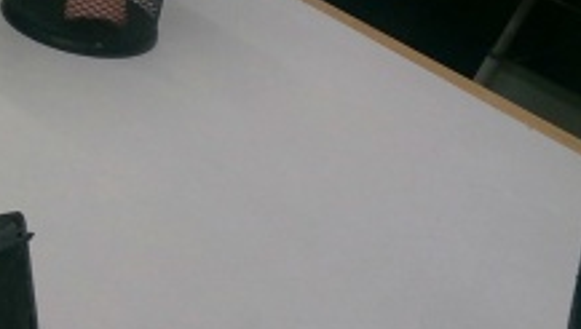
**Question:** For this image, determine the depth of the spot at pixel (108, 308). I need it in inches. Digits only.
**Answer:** 6.7

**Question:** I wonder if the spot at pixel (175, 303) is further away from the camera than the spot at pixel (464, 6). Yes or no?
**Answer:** no

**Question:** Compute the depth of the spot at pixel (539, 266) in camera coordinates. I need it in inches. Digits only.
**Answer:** 11.1

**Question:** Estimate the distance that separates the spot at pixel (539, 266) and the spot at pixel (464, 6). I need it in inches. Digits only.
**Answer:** 57.4

